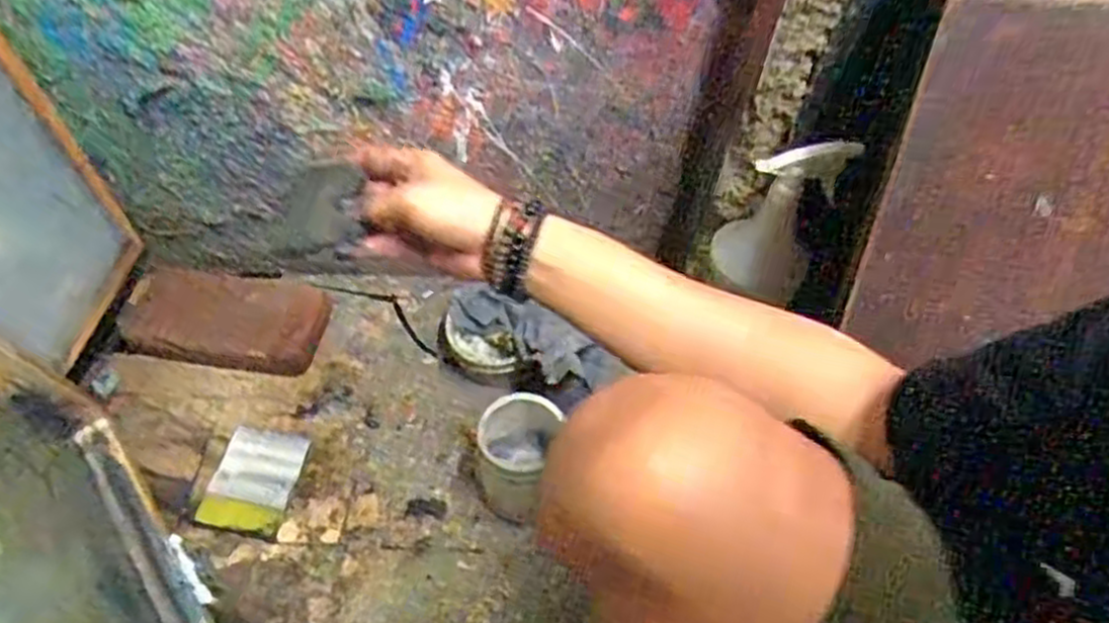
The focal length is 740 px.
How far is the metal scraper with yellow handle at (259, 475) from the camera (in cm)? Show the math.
Edges: (273, 431), (231, 531)
Actual size ≈ 13.5 cm
Size in the image = sqrt((273 - 231)^2 + (531 - 431)^2) = 108 px
Depth = focal length * actual size / size in the image = 740 * 13.5 / 108 = 92.5 cm
